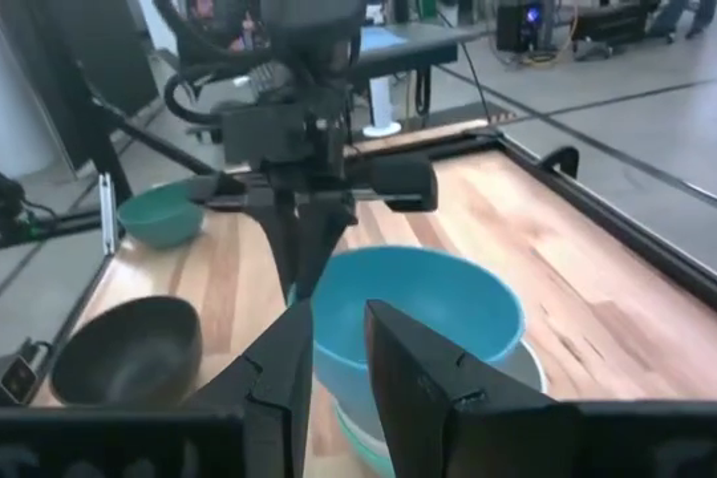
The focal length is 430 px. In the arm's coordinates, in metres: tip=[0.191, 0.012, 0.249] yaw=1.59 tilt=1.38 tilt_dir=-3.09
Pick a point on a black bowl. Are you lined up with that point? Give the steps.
Black bowl: pixel (128, 363)
Spot straight below the gripper: below the image
Error right in the image ≈ -0.241 m
Error up in the image ≈ 0.253 m
Image right, in the arm's axes = (cos(yaw), sin(yaw)) = (cos(1.59), sin(1.59)) = (-0.019, 1.000)
Image up, in the arm's axes = (-sin(yaw), cos(yaw)) = (-1.000, -0.019)
Move = error right * image right + error up * image up = -0.241 * (-0.019, 1.000) + 0.253 * (-1.000, -0.019) = (-0.248, -0.246) m
Goal = tip + move = (0.191, 0.012) + (-0.248, -0.246) = (-0.057, -0.234) m
Distance to move = sqrt((-0.248)^2 + (-0.246)^2) = 0.349 m
Lined up (within 0.02 m)? 0.349 >= 0.02, so no
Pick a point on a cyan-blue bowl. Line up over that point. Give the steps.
Cyan-blue bowl: pixel (434, 286)
Spot straight below the gripper: below the image
Error right in the image ≈ 0.073 m
Error up in the image ≈ 0.177 m
Image right, in the arm's axes = (cos(yaw), sin(yaw)) = (cos(1.59), sin(1.59)) = (-0.019, 1.000)
Image up, in the arm's axes = (-sin(yaw), cos(yaw)) = (-1.000, -0.019)
Move = error right * image right + error up * image up = 0.073 * (-0.019, 1.000) + 0.177 * (-1.000, -0.019) = (-0.178, 0.070) m
Goal = tip + move = (0.191, 0.012) + (-0.178, 0.070) = (0.013, 0.082) m
Distance to move = sqrt((-0.178)^2 + 0.070^2) = 0.191 m
Lined up before moving (within 0.02 m)? 0.191 >= 0.02, so no
